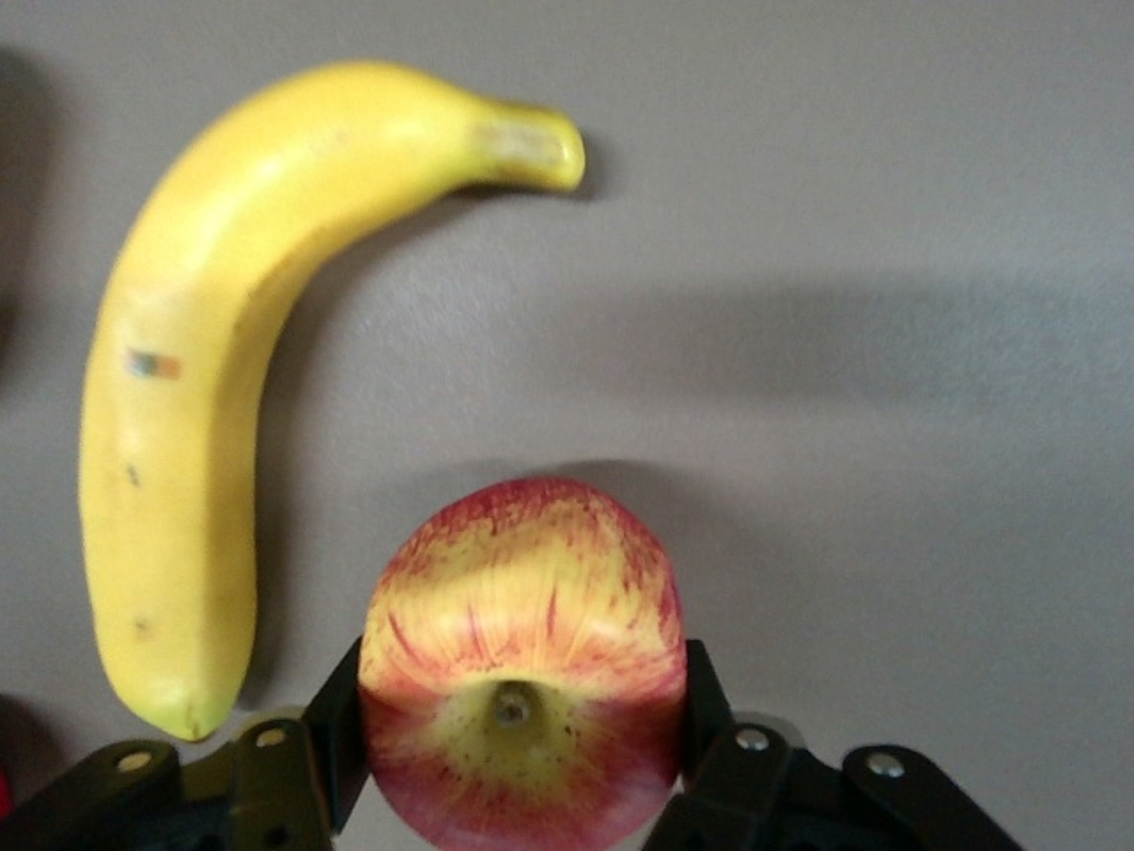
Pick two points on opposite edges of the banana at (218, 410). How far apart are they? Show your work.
Actual span ~ 15.2 cm
Endpoints: (90, 605), (437, 78)
Apparent span = sqrt((437 - 90)**2 + (605 - 78)**2) = 631 px
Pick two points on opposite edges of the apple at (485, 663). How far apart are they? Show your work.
Actual span ~ 5.8 cm
Endpoints: (360, 663), (684, 663)
Apparent span = 684 - 360 = 324 px
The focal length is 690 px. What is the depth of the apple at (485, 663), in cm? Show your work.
Distance from the camera = focal length * actual span / apparent span = 690 * 5.8 / 324 = 12.4 cm
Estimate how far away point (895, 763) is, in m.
0.104
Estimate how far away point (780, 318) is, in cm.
17.8
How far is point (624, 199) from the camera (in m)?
0.177
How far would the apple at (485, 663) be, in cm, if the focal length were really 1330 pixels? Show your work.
Distance from the camera = focal length * actual span / apparent span = 1330 * 5.8 / 324 = 23.8 cm
